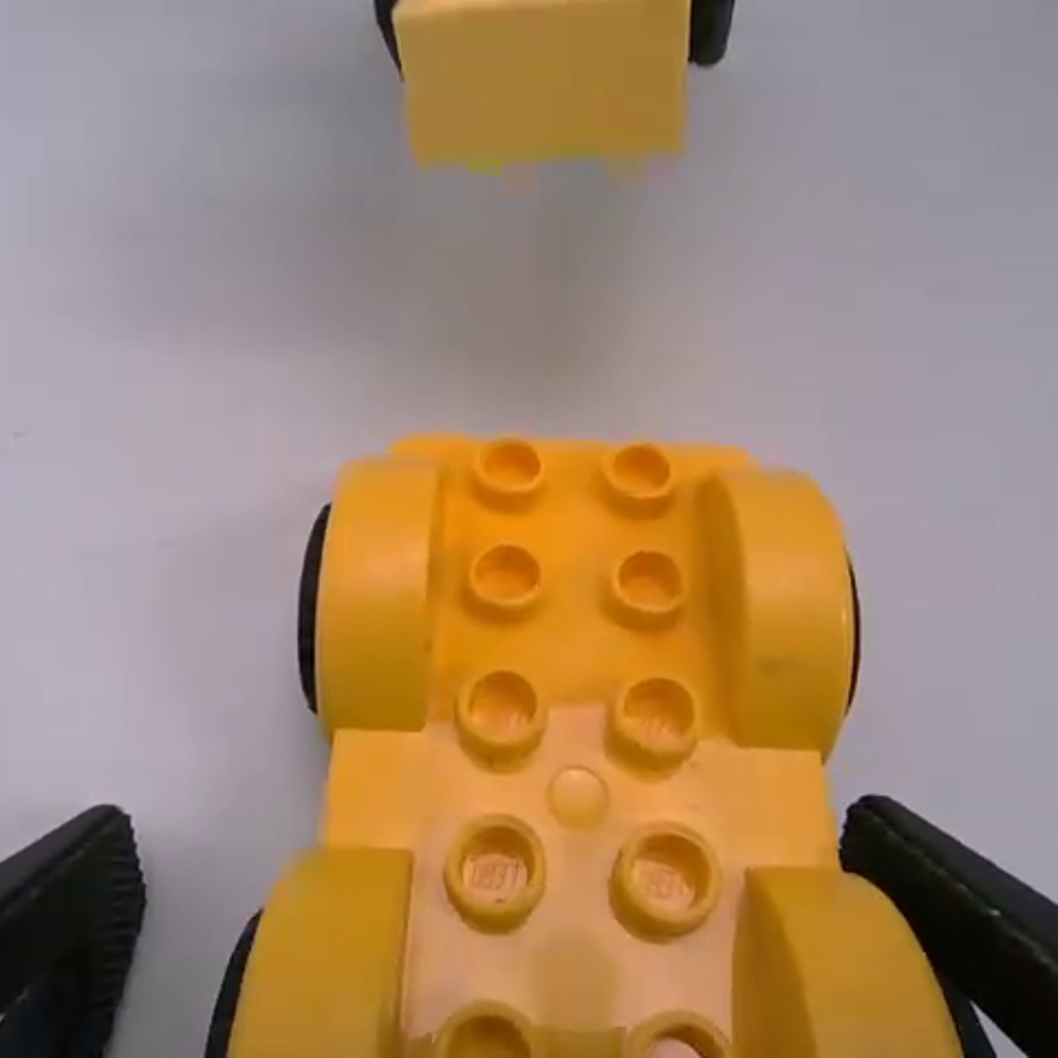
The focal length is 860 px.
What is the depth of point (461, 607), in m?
0.096
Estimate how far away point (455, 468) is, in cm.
10.7
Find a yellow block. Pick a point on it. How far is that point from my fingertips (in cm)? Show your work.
Where the fingertips would meet: at (490, 849), depth ≈ 9.5 cm
Yellow block: at (508, 78), depth ≈ 9.2 cm
Ahead = object depth − fingertip depth = 9.2 − 9.5 = -0.3 cm
Right of the fingertips ≈ 0.2 cm
Down from the fingertips ≈ -8.4 cm
Total distance = √(ahead² + right² + down²) = √((-0.3)² + 0.2² + (-8.4)²) = 8.4 cm
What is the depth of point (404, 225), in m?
0.174
